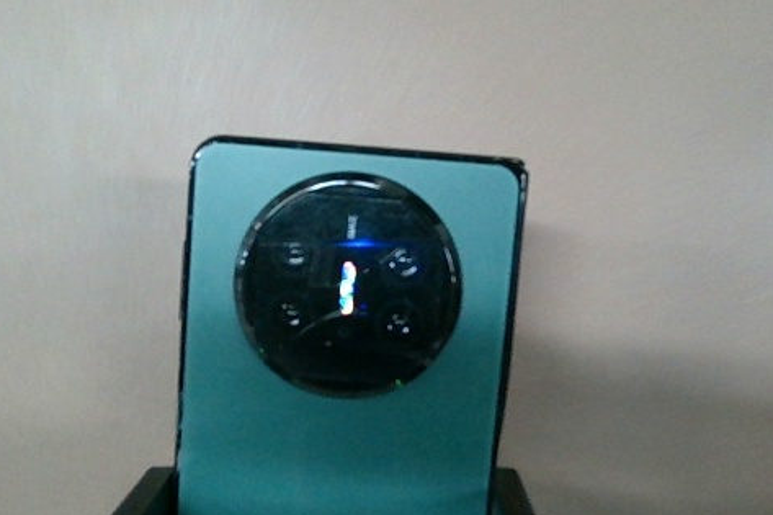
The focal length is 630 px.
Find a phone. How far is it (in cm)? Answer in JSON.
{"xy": [350, 273], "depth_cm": 13.5}
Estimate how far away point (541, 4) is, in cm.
18.9
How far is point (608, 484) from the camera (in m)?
0.194
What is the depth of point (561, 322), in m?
0.192
